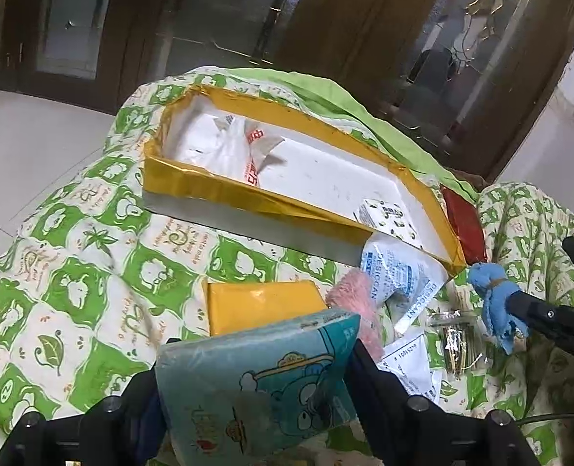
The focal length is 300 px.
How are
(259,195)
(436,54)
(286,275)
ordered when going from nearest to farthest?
(259,195) < (286,275) < (436,54)

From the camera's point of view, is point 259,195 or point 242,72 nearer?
point 259,195

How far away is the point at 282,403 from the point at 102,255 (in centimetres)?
13.5

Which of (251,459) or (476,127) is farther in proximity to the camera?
(476,127)

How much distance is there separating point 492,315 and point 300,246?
0.17m

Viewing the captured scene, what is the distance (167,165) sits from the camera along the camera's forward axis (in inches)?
6.68

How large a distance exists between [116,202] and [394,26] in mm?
1075

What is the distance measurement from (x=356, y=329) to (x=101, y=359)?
120 millimetres

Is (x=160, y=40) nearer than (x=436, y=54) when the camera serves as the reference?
No

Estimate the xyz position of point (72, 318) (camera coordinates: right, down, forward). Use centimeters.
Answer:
(-11.6, 4.4, 12.7)

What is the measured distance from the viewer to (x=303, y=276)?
0.22 meters

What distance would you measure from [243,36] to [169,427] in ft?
3.89

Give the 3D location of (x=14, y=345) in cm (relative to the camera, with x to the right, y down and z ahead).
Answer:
(-15.0, 5.7, 10.4)

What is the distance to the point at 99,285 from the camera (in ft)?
0.46

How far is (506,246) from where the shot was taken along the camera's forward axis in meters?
0.34

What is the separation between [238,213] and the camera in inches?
7.95

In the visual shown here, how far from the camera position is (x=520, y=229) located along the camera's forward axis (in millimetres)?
353

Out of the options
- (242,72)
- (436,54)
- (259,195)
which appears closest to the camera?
(259,195)

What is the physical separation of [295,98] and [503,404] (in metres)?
0.45

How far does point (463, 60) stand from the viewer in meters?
0.83

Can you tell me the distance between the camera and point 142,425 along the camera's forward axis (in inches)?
2.37

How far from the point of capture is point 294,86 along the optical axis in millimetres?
416

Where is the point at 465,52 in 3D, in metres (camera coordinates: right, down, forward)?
(0.665, -0.684, 0.810)
